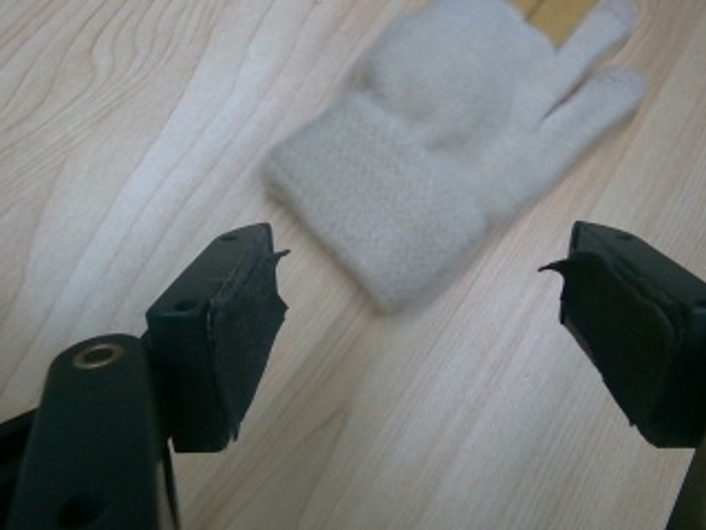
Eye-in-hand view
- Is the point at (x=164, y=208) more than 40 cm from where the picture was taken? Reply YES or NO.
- NO
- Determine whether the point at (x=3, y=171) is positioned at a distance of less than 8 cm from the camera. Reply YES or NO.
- NO
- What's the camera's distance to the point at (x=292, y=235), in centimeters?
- ~18.3 cm
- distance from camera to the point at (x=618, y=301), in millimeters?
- ~81 mm
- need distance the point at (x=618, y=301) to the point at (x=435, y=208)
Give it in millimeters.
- ~97 mm
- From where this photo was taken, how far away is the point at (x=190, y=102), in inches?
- ~7.6 in
